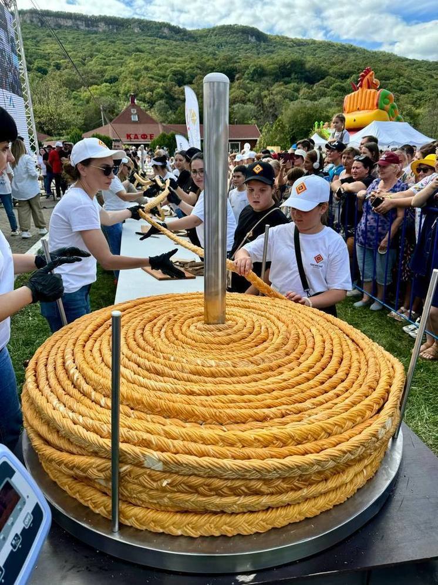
please estimate depth for the black glove at x=49, y=281
Answer in metres. Answer in a sentence. From the viewpoint of this photo, the black glove at x=49, y=281 is 1.84 m away.
Depth check: is the person holding phone at x=378, y=231 in front of the white baseball cap at x=93, y=151 from the camera's point of view? True or false? false
Distance of the metal platform from the lens, in metres? Answer in a sentence. The camera's distance to the metal platform comes out to 1.33 m.
distance from camera to the point at x=179, y=485, in metres? Answer in a sentence. Measured from the camera, the point at x=179, y=485 is 1.34 m away.
I need to know: is the metal support rod at x=214, y=194 nearer the camera than the point at x=144, y=448 is? True or false? false
